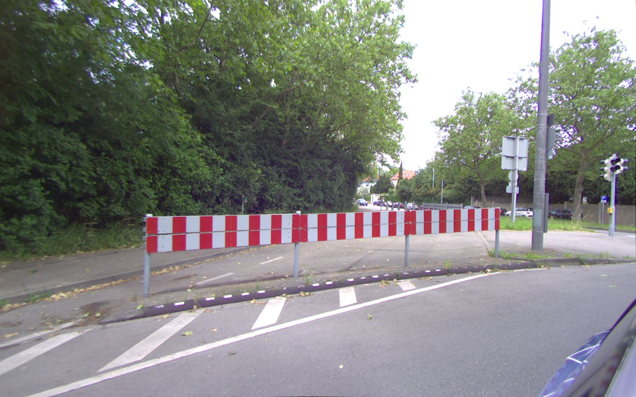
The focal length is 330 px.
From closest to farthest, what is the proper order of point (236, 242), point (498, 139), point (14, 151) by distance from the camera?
point (236, 242) → point (14, 151) → point (498, 139)

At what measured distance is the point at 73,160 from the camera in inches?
295

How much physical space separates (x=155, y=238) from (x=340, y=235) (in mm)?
3192

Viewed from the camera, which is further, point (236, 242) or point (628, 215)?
point (628, 215)

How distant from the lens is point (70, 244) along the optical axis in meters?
7.37

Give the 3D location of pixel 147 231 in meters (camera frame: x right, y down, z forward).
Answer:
(-2.45, 0.53, 4.86)

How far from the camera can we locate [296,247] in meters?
9.96

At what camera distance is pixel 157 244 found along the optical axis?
4902mm

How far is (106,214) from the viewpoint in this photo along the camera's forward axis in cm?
866

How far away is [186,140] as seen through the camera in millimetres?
9978

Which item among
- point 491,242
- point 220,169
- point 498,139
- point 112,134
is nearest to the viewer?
point 112,134

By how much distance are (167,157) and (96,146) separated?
5.85 ft

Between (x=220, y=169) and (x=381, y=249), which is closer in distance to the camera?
(x=381, y=249)

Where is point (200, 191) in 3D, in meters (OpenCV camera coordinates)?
(-3.98, -0.11, 11.61)

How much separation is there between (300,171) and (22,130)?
1327cm

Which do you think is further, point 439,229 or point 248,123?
point 248,123

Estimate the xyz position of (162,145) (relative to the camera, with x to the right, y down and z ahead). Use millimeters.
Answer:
(-4417, -1396, 9626)

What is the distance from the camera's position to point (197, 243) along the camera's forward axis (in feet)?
16.9

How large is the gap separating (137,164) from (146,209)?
1.56 m

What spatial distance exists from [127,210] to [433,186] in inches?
2592

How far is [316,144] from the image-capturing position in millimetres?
22549

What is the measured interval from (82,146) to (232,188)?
17.3 ft

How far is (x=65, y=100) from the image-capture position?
736 centimetres
